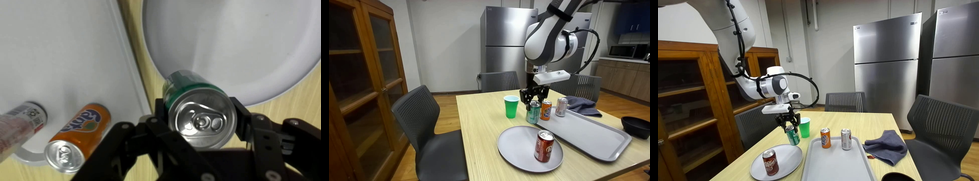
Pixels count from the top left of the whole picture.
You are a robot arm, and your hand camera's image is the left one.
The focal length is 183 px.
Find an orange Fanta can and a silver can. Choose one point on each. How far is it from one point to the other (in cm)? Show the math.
Orange Fanta can: at (80, 123), depth ~ 26.2 cm
Silver can: at (23, 123), depth ~ 28.8 cm
Gap across the image ~ 10.1 cm
Depth gap = 28.8 - 26.2 = 2.6 cm
Straight-line distance = sqrt(gap across the image**2 + depth gap**2) = sqrt(10.1**2 + 2.6**2) = 10.4 cm
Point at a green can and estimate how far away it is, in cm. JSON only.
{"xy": [200, 123], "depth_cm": 14.1}
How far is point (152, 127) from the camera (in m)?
0.111
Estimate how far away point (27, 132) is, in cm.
29.1
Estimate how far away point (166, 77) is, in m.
0.289
